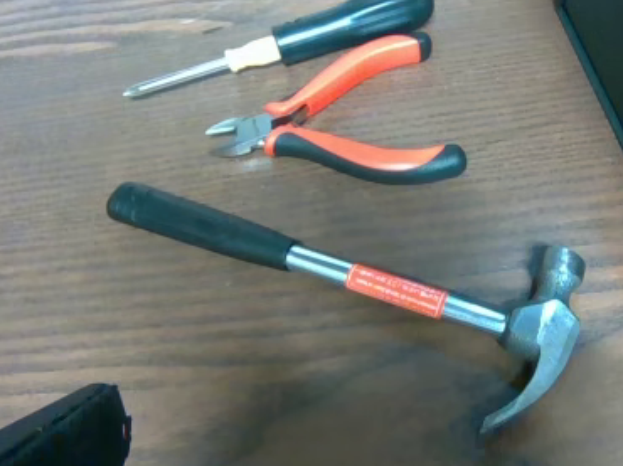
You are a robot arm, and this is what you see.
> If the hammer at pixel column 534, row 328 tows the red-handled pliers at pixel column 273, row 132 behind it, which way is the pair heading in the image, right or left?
right
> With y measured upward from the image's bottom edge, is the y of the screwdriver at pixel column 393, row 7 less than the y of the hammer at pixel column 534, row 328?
no
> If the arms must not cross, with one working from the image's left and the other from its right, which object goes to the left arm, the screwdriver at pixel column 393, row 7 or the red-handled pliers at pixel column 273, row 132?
the red-handled pliers
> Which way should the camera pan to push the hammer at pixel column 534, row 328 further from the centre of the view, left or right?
left
